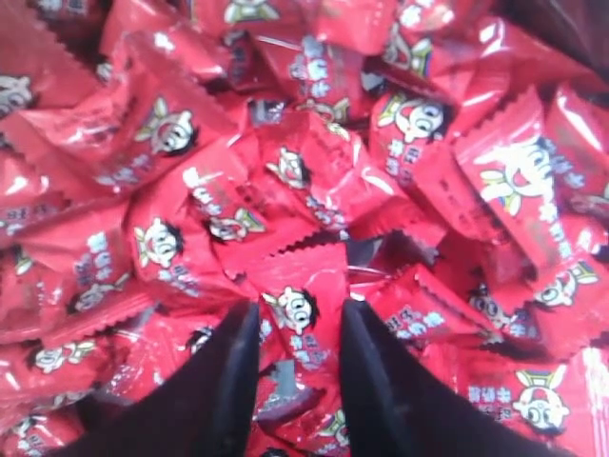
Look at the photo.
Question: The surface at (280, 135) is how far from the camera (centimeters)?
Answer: 11.4 centimeters.

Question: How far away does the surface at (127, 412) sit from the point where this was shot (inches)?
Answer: 2.8 inches.

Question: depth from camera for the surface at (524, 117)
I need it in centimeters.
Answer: 9.9 centimeters.

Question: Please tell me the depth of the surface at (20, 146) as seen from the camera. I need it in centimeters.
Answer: 10.3 centimeters.

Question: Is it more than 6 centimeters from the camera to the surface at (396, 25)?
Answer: Yes.

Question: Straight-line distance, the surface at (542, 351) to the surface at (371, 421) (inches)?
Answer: 2.6 inches.

